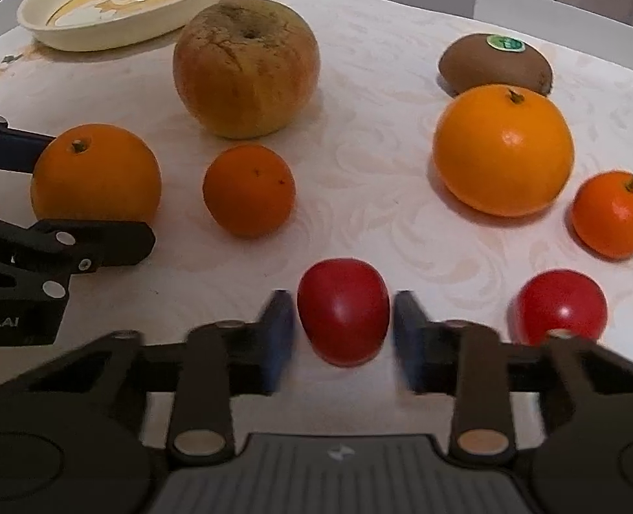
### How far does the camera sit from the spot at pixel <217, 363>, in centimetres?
8.4 cm.

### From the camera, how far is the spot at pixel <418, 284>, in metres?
Approximately 0.179 m.

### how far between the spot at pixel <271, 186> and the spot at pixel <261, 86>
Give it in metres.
Best guess: 0.050 m.

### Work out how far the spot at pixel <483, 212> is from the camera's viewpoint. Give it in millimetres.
197 mm.

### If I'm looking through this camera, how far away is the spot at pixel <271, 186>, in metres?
0.181 m from the camera.

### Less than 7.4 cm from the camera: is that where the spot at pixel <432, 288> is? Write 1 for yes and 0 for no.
0

